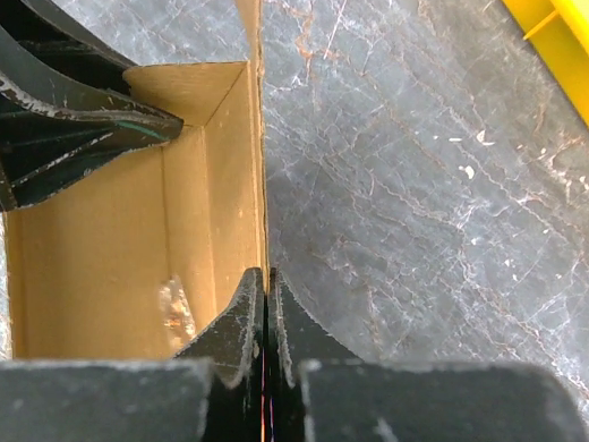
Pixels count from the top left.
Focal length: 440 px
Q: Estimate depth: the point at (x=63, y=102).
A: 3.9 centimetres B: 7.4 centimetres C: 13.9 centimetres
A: C
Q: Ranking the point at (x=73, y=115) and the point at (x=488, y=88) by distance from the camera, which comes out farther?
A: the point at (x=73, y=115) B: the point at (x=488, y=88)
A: B
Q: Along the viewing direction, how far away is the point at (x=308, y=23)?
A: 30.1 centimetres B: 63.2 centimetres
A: A
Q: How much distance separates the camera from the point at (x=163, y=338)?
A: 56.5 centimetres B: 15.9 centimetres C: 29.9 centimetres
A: C
